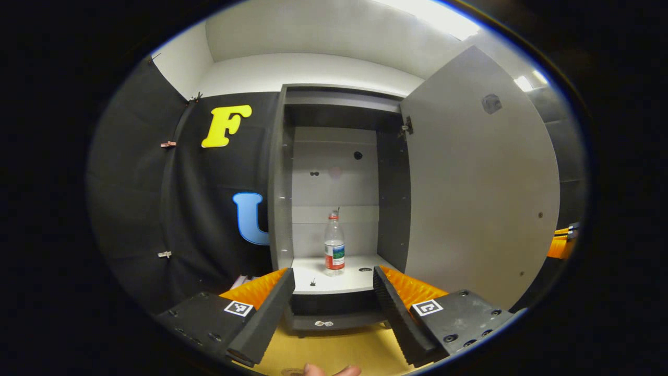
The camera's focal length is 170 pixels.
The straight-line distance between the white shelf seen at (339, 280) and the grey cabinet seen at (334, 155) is 20.9 in.
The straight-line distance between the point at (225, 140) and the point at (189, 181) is 12.8 in.
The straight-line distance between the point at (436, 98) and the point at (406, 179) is 10.6 in.
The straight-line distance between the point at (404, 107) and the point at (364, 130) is 11.5 in.
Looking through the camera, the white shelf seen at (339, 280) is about 17.0 in away.
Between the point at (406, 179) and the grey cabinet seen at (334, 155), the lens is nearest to the point at (406, 179).
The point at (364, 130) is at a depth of 27.6 in.
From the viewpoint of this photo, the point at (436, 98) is 10.8 in away.
